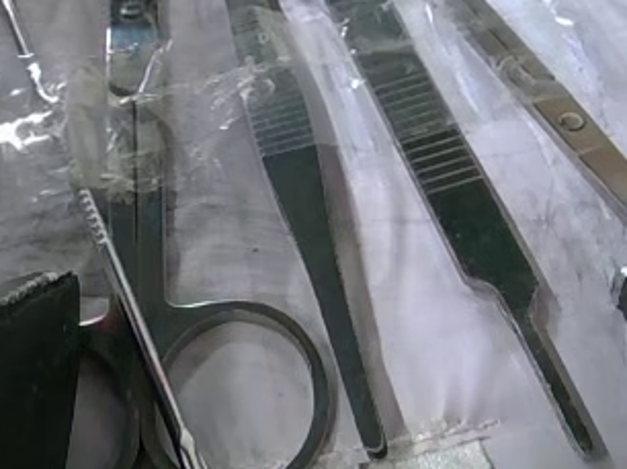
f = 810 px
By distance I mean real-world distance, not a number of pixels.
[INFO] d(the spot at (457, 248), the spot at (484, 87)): 31 millimetres
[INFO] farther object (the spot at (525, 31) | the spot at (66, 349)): The spot at (525, 31)
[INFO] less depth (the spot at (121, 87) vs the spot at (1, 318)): The spot at (1, 318)
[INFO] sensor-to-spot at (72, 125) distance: 117 millimetres
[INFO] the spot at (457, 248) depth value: 107 millimetres
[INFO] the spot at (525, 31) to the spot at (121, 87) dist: 65 millimetres
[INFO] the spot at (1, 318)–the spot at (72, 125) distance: 48 millimetres
